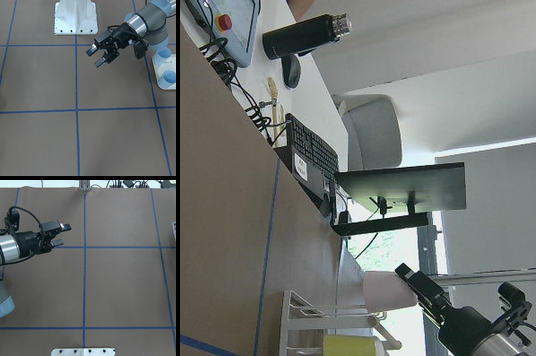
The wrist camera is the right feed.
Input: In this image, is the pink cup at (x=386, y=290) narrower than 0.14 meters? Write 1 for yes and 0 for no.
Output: 1
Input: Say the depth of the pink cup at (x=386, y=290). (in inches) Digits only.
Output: 30.9
